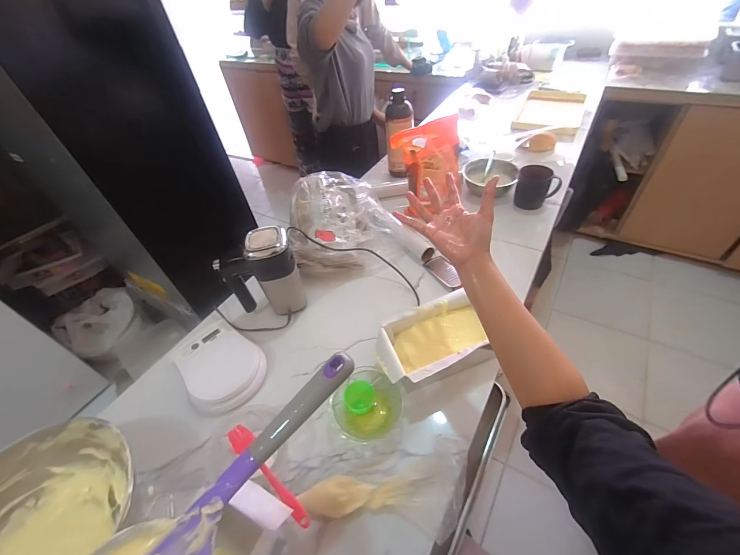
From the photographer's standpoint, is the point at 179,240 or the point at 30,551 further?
the point at 179,240

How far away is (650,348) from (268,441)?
1640mm

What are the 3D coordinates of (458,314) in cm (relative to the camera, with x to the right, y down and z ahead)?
(16.5, 6.7, 60.3)

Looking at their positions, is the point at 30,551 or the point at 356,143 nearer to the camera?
the point at 30,551

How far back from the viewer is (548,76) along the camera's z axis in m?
1.605

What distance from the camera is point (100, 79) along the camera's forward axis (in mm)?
1045

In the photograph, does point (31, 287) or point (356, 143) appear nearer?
point (356, 143)

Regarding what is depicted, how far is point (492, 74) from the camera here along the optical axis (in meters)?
1.584

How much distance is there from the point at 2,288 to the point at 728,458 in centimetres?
227.0

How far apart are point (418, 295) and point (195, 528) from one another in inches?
21.44

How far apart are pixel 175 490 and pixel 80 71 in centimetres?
119.3

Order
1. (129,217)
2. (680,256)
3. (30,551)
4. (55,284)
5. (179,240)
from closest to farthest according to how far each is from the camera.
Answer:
(30,551) → (129,217) → (179,240) → (55,284) → (680,256)

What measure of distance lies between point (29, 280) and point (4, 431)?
2.060 feet

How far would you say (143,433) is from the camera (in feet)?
1.884

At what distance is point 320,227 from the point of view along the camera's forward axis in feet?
2.559

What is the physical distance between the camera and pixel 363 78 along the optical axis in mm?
1194

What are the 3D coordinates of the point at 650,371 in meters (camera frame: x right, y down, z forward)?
(1.143, 0.381, 1.322)

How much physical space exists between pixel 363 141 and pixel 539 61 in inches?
42.14

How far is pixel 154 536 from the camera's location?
1.065ft

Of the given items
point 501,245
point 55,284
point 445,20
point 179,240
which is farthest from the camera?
point 445,20

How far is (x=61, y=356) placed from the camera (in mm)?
1409

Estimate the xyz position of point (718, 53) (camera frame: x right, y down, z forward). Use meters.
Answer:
(1.685, -1.077, 1.576)

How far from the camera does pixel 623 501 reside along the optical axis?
230 mm
